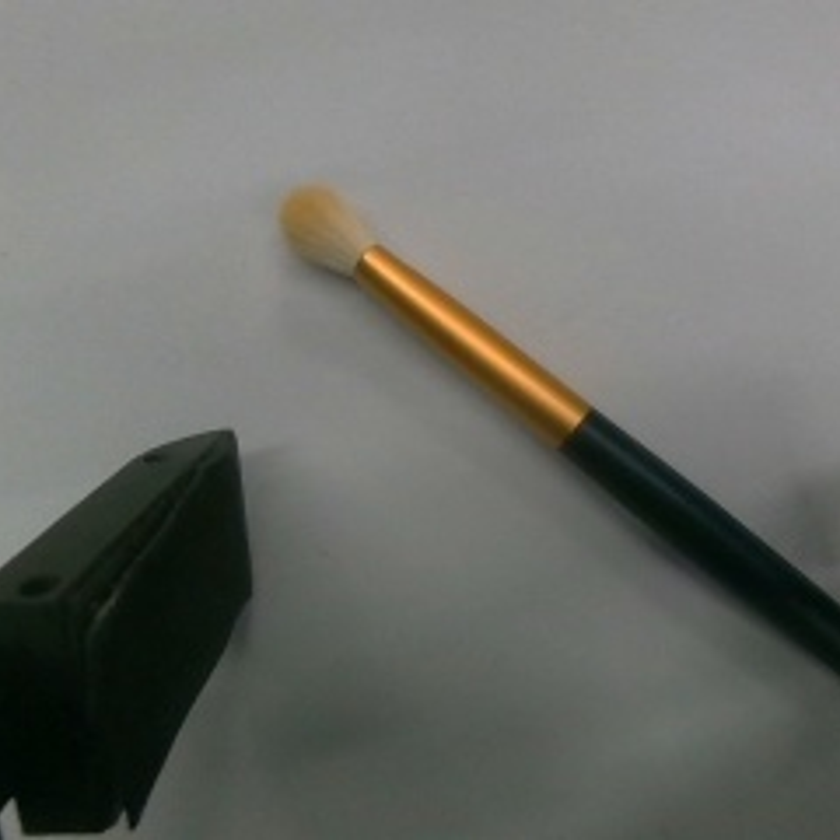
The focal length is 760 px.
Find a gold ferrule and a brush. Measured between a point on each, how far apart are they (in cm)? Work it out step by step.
Gold ferrule: pixel (484, 355), depth ≈ 10.3 cm
Brush: pixel (330, 236), depth ≈ 10.5 cm
Difference in the image plane ≈ 2.7 cm
Depth difference = 10.5 − 10.3 = 0.2 cm
Straight-line distance = √(difference in the image plane² + depth difference²) = √(2.7² + 0.2²) = 2.7 cm
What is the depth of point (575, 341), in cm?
10.8
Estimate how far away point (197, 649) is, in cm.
7.8
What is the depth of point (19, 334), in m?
0.10
